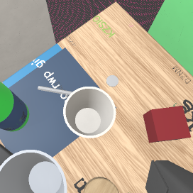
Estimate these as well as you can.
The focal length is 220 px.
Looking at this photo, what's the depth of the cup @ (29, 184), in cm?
Roughly 33.2 centimetres from the viewpoint.

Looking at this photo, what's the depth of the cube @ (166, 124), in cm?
Around 32.9 centimetres.

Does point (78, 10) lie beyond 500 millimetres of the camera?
yes

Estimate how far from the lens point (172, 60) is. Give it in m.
That's 0.402 metres.

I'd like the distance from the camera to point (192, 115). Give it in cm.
Depth: 37.9 centimetres.

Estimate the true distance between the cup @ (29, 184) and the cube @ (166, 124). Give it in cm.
Just about 21.7 centimetres.

